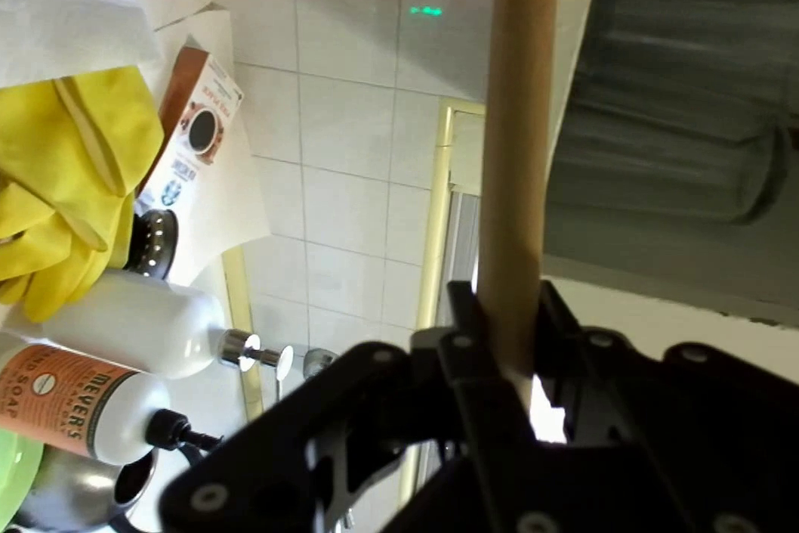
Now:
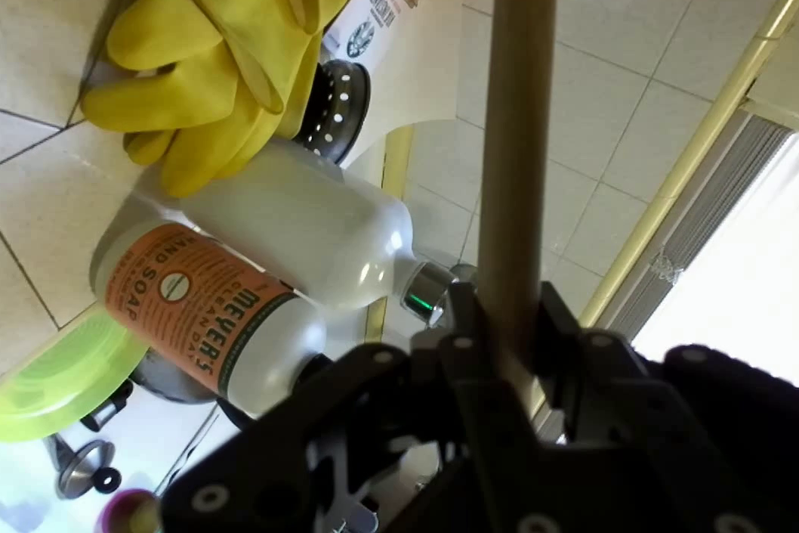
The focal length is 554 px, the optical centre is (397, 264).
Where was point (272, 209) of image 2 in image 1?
[112, 317]
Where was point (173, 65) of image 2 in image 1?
[23, 232]
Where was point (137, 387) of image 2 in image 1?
[25, 530]
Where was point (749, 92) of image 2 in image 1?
[451, 179]
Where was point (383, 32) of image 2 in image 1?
[189, 185]
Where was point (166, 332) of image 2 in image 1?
[41, 418]
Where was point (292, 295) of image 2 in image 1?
[136, 372]
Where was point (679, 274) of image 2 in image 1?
hidden
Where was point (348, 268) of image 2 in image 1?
[176, 346]
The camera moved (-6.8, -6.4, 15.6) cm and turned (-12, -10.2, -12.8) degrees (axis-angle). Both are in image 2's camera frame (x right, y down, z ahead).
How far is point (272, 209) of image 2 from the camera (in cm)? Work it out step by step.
In image 1: (112, 317)
Lens distortion: small
With the camera's turn undone = (112, 317) rotated by (12, 10.2, 12.8) degrees = (232, 151)
Shift in y = 151 − 209 = -58 px
Pixels from centre = 151 − 264 = -113 px
Depth = (focal length × move down − pixels from centre × move ahead) ÷ shift = (554 × (-6.4) − (-113) × 15.6) ÷ (-58) = (-3545.6 − (-1762.8)) ÷ (-58) = -1782.8 ÷ (-58) = 30.7 cm
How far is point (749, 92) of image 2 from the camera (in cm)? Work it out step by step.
In image 1: (451, 179)
Lens distortion: small
With the camera's turn undone = (451, 179) rotated by (12, 10.2, 12.8) degrees = (592, 77)
Shift in x = 592 − 749 = -157 px
Pixels from centre = 592 − 397 = 195 px
Depth = (focal length × move right − pixels from centre × move ahead) ÷ shift = (554 × (-6.8) − 195 × 15.6) ÷ (-157) = (-3767.2 − 3042) ÷ (-157) = -6809.2 ÷ (-157) = 43.4 cm
